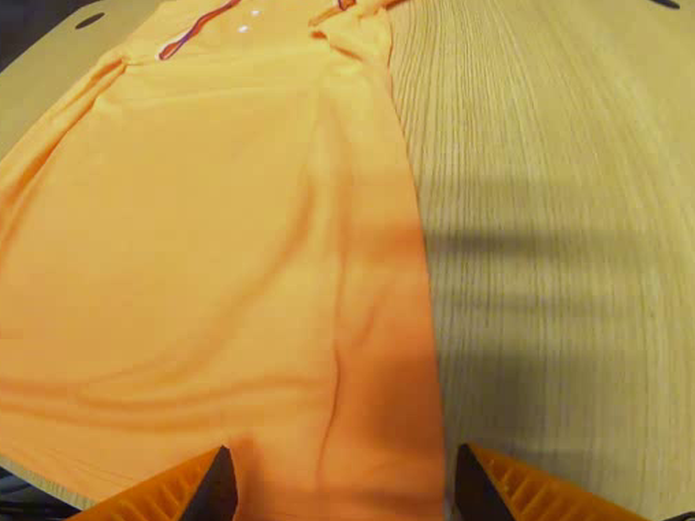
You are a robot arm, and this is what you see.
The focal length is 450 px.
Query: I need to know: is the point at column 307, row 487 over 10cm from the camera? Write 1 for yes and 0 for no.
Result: 1
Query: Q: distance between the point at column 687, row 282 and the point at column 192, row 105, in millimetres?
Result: about 321mm
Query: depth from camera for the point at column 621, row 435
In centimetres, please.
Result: about 13.2cm
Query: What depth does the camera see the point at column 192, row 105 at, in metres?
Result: about 0.277m
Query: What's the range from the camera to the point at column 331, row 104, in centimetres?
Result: about 25.3cm
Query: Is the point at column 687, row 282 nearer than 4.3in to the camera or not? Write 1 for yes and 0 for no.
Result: 0
